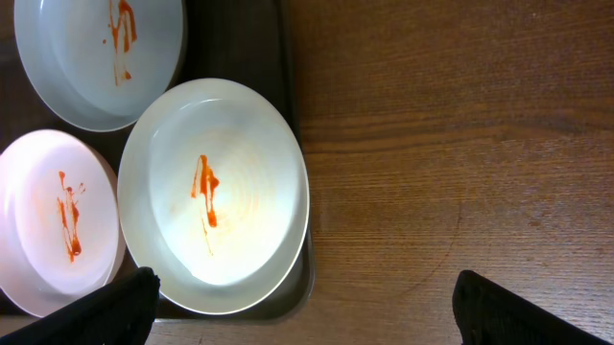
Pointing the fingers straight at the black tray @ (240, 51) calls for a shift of 5.8 cm left and 5.4 cm up.
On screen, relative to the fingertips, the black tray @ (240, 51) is higher.
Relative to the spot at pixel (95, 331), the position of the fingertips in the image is higher.
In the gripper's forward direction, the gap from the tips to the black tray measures 22.1 cm.
